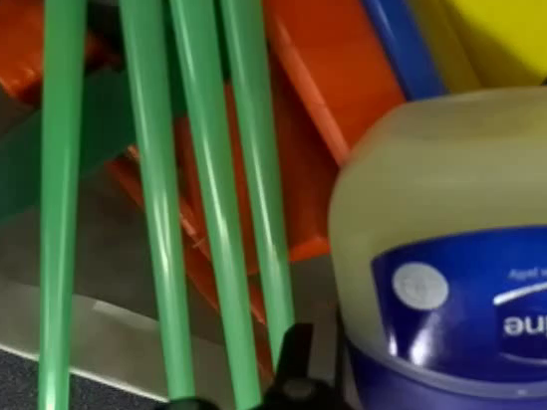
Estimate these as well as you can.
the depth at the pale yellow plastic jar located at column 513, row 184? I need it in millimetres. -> 116 millimetres
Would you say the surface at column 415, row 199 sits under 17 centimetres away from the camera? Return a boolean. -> true
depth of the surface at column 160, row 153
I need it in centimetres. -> 15 centimetres
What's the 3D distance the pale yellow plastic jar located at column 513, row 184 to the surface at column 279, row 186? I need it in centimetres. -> 6 centimetres
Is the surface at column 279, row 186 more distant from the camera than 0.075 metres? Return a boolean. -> true
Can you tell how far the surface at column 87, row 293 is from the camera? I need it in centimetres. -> 21 centimetres
